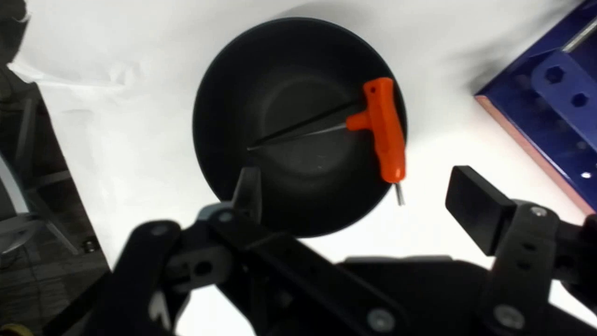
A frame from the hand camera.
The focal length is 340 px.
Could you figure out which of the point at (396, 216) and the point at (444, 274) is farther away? the point at (396, 216)
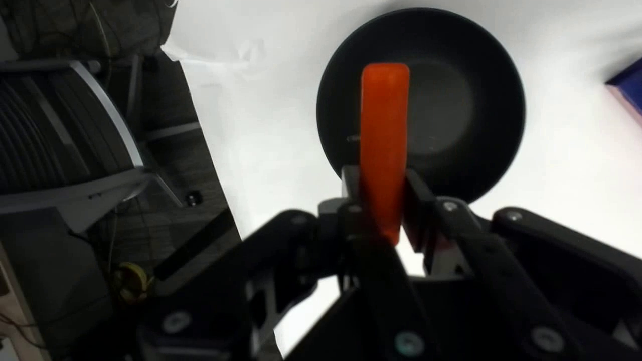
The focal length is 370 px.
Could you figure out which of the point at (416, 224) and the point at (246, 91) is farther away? the point at (246, 91)
